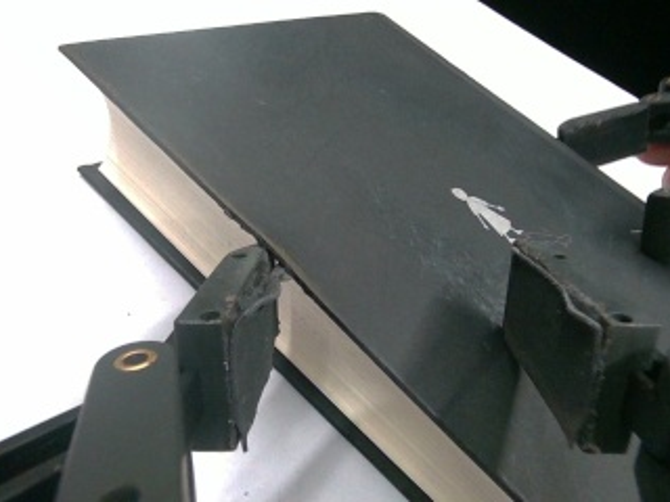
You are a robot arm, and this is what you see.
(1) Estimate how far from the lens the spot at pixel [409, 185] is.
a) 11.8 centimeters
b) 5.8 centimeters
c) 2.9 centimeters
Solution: a) 11.8 centimeters
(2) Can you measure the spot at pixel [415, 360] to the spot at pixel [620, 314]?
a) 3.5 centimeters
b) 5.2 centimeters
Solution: a) 3.5 centimeters
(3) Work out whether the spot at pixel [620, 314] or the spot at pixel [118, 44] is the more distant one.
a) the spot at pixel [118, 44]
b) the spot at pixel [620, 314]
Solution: a) the spot at pixel [118, 44]
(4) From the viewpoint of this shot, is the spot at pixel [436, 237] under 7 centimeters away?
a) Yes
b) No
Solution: b) No
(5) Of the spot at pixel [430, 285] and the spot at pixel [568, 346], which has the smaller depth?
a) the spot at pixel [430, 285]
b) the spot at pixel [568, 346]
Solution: b) the spot at pixel [568, 346]
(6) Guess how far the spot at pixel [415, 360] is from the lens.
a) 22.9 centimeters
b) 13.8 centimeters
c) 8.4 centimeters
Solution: c) 8.4 centimeters
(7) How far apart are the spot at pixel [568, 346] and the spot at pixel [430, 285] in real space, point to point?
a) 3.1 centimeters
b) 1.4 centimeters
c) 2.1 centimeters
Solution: a) 3.1 centimeters
